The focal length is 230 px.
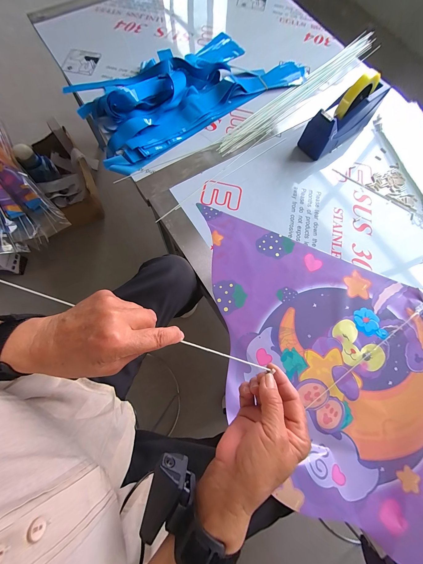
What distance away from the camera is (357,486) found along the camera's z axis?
38.4 centimetres

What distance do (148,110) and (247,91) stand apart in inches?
10.85

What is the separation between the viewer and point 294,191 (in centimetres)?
55.1

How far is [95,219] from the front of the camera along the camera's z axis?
3.485ft

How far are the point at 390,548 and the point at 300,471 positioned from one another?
18.3 cm

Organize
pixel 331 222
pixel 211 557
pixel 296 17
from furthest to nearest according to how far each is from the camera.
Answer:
pixel 296 17 > pixel 331 222 > pixel 211 557

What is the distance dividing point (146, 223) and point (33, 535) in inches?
40.13

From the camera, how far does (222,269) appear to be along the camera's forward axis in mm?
487

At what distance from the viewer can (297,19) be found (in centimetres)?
74.5

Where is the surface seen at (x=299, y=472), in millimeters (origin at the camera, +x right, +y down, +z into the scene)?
(144, 310, 370)

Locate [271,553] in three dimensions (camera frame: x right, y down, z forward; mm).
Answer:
(211, 964, 803)

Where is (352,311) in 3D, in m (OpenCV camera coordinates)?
(0.294, 0.062, 0.472)

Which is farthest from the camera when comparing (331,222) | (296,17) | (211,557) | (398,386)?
(296,17)

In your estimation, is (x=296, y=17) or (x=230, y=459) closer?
(x=230, y=459)

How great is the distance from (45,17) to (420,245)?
1308mm

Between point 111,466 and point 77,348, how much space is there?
0.664 feet

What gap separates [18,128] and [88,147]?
1.405 ft

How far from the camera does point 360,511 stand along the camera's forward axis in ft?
1.204

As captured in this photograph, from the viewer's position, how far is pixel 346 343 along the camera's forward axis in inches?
17.83

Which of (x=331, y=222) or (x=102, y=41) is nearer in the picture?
(x=331, y=222)

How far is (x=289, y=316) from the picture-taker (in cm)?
46.3

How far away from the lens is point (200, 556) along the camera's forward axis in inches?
7.01

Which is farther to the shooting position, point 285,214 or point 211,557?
point 285,214
